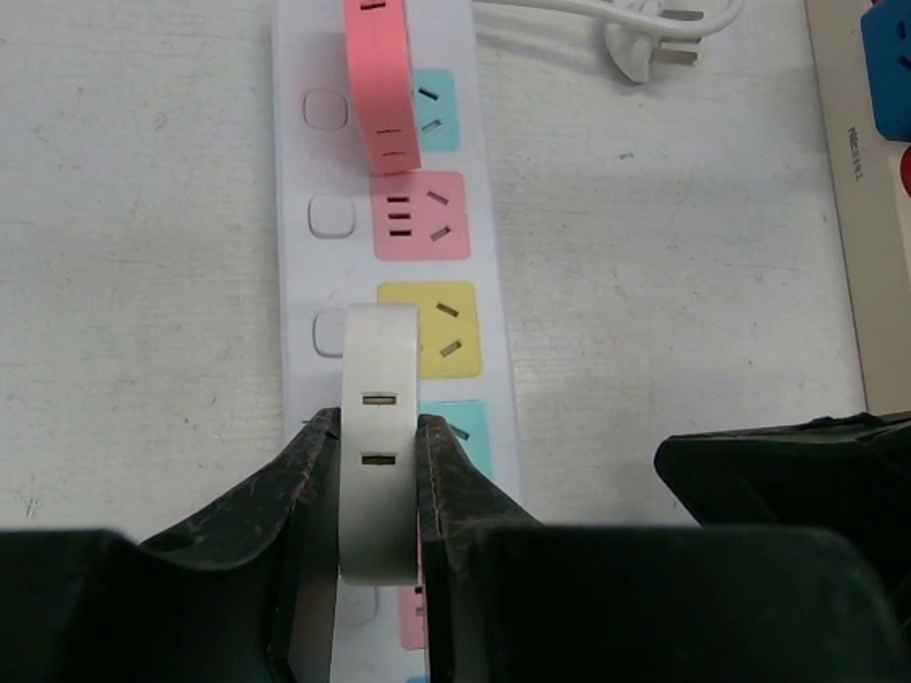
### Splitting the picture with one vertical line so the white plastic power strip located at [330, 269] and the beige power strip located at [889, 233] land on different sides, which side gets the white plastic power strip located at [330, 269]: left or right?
left

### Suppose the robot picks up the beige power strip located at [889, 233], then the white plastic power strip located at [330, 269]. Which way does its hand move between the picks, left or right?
left

